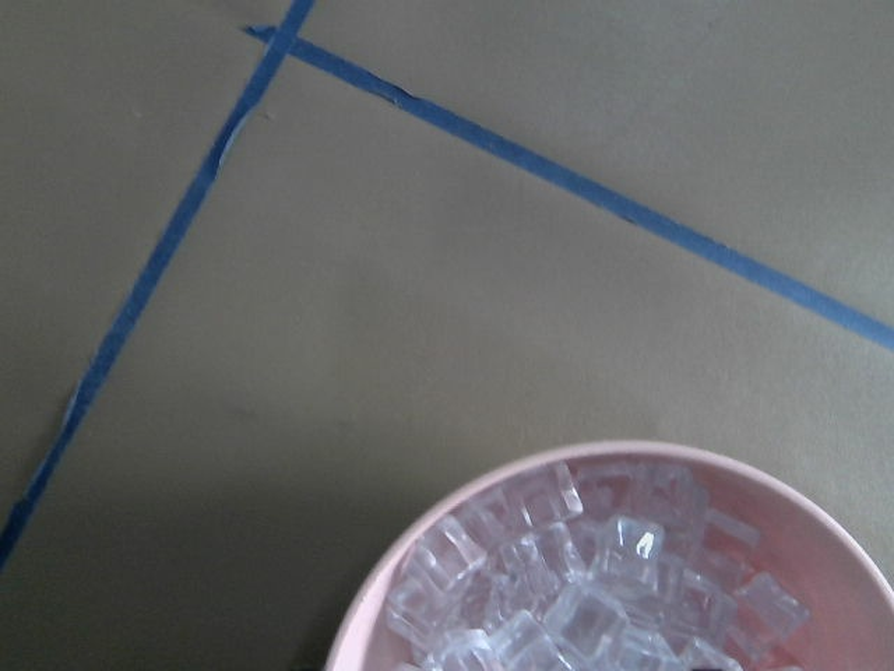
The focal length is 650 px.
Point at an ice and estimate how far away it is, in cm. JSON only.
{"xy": [584, 621], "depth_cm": 24.3}
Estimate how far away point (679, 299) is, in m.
0.315
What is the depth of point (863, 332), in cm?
31.6
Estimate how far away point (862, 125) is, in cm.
32.1
